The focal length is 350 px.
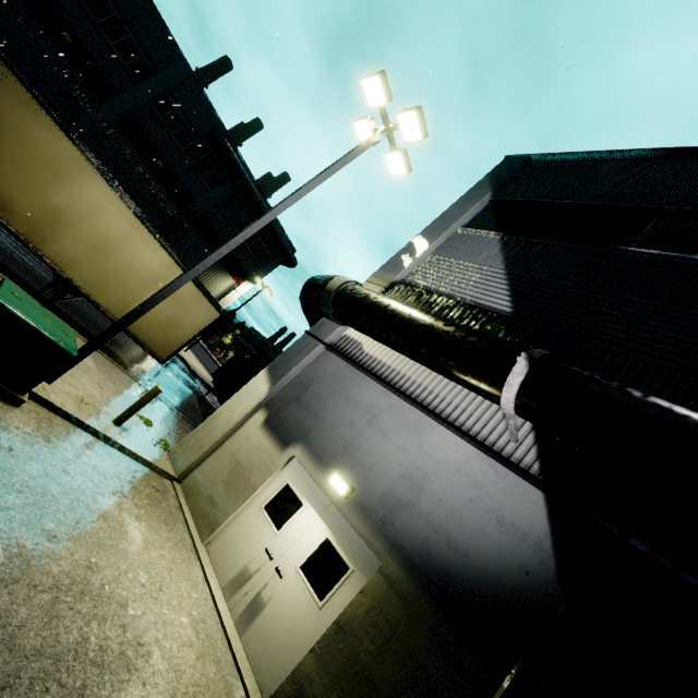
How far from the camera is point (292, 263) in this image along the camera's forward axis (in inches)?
1407

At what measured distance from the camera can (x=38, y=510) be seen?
442 centimetres

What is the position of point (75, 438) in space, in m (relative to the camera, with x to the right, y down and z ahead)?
(-5.01, 1.65, 6.39)

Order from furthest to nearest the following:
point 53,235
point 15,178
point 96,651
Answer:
point 53,235 > point 15,178 > point 96,651

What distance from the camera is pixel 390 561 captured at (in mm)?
5555

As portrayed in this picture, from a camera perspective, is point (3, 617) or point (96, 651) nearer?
point (3, 617)

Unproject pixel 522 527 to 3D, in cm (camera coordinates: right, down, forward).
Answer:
(257, 264, 516)

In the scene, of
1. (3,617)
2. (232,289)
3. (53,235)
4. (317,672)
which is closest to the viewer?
(3,617)

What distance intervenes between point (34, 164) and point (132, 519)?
351 inches

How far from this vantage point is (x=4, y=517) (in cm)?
395

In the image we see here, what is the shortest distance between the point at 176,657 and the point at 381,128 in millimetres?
11251

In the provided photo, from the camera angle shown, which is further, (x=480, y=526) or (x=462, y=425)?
(x=462, y=425)

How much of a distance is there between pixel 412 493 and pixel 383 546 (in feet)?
3.25

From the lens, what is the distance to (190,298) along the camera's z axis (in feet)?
39.1

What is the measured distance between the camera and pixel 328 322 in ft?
33.6

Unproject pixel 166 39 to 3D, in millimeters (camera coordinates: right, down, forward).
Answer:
(-13037, -22065, 24906)

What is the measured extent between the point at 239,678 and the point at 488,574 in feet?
12.9

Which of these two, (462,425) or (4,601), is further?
(462,425)

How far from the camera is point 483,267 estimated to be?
9.49 metres

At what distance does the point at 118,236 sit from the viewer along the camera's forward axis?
399 inches

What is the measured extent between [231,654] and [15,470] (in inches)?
162

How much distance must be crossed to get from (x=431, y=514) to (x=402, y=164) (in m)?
8.69

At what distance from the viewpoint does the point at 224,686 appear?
4.73 m
